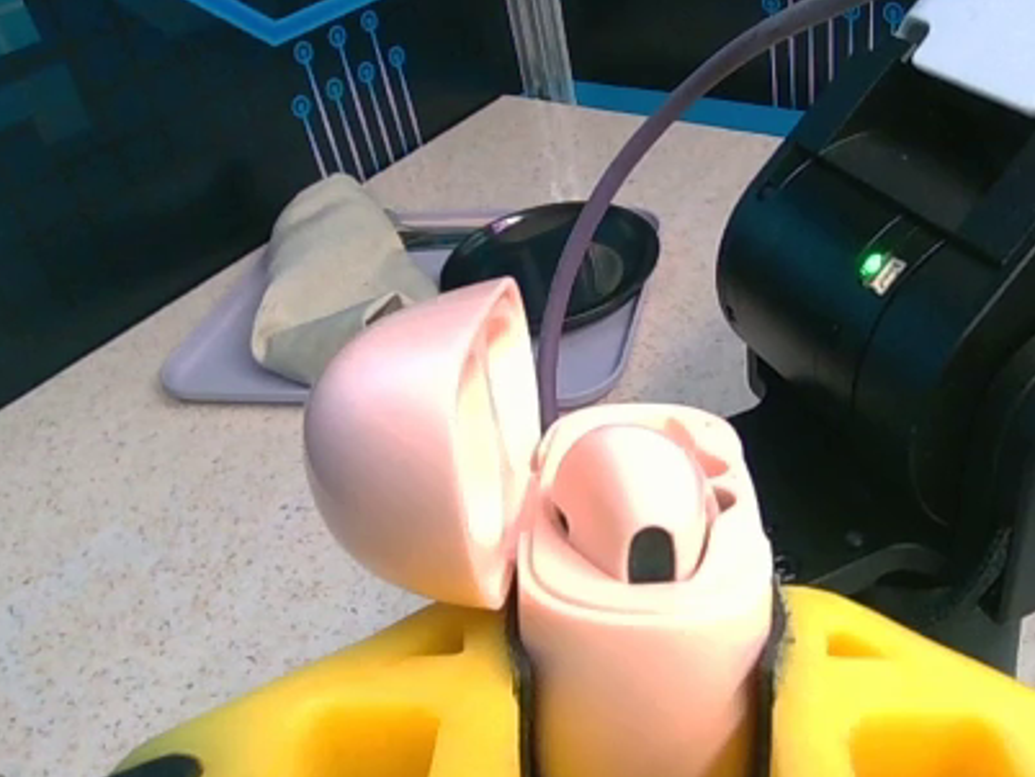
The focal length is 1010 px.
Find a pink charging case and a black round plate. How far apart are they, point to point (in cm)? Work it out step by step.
Pink charging case: pixel (624, 528), depth ≈ 7.4 cm
Black round plate: pixel (521, 248), depth ≈ 71.0 cm
Gap across the image ≈ 9.0 cm
Depth gap = 71.0 - 7.4 = 63.6 cm
Total distance = √(gap across the image² + depth gap²) = √(9.0² + 63.6²) = 64.2 cm
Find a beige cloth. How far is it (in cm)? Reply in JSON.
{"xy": [338, 261], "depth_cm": 68.7}
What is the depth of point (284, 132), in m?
0.801
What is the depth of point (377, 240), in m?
0.720
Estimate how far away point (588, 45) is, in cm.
100.4
